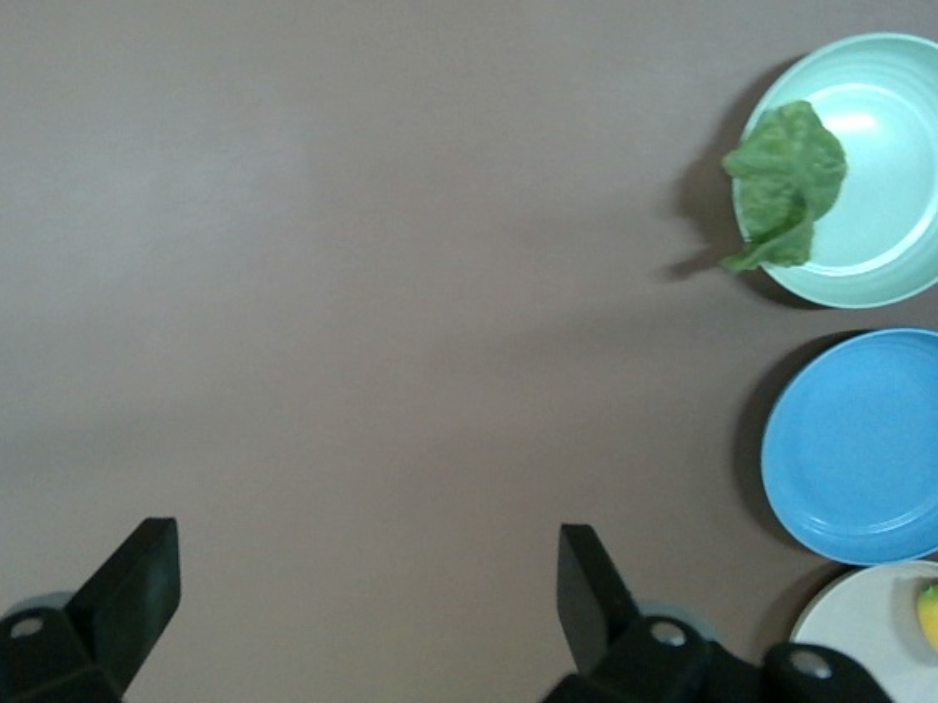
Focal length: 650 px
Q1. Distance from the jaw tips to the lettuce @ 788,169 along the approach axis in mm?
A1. 313

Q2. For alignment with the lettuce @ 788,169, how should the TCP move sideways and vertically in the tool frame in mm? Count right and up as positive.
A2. [+284, +138]

